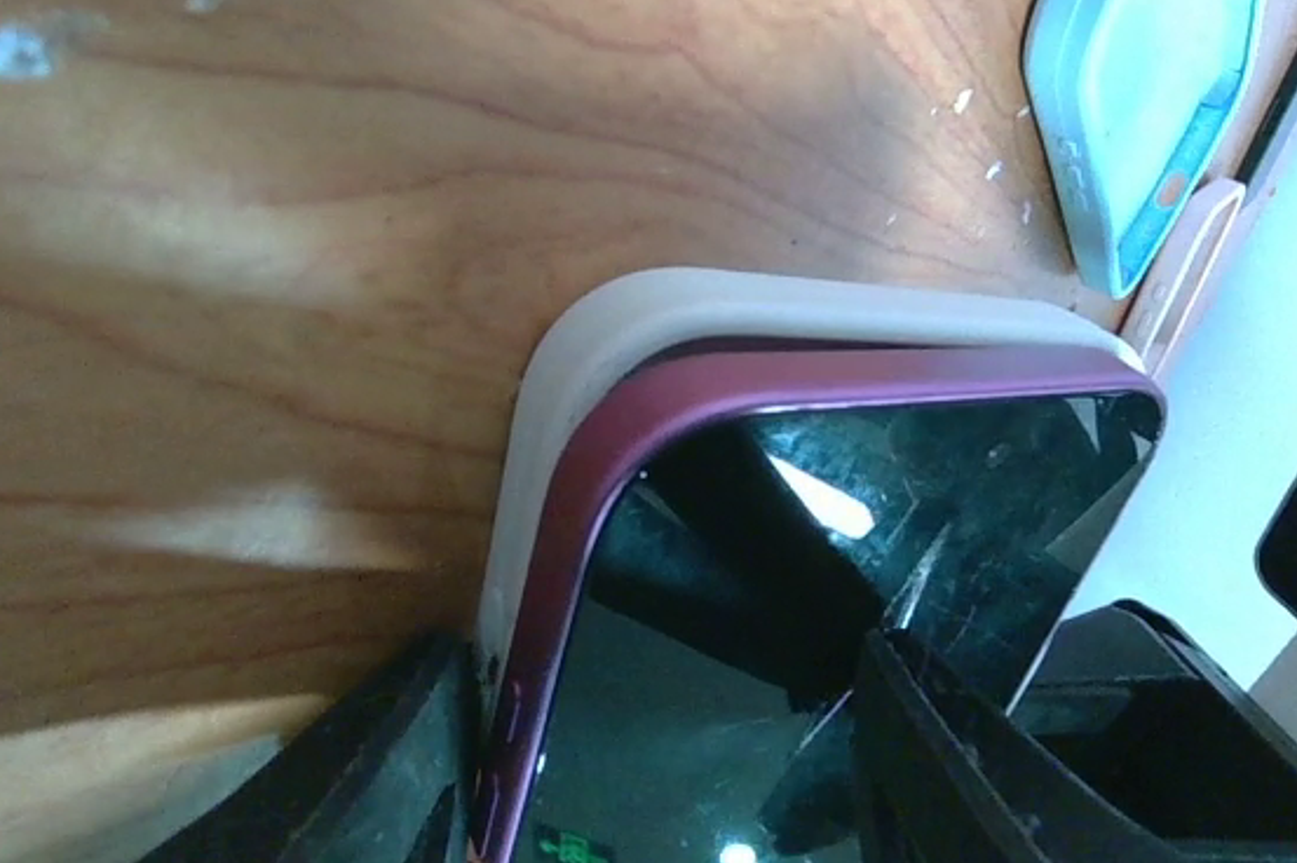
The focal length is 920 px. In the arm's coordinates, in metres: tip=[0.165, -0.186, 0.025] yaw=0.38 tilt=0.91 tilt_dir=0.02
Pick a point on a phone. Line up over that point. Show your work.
Phone: pixel (749, 510)
Spot straight below the gripper: (664, 685)
Offset right in the image ~ 0.006 m
Offset up in the image ~ 0.024 m
Image right, in the arm's axes = (cos(yaw), sin(yaw)) = (cos(0.38), sin(0.38)) = (0.929, 0.371)
Image up, in the arm's axes = (-sin(yaw), cos(yaw)) = (-0.371, 0.929)
Move = offset right * image right + offset up * image up = 0.006 * (0.929, 0.371) + 0.024 * (-0.371, 0.929) = (-0.003, 0.025) m
New position = tip + move = (0.165, -0.186) + (-0.003, 0.025) = (0.162, -0.161) m
Distance to move = sqrt((-0.003)**2 + 0.025**2) = 0.025 m
Lined up to begin with (within 0.02 m)? 0.025 >= 0.02, so no
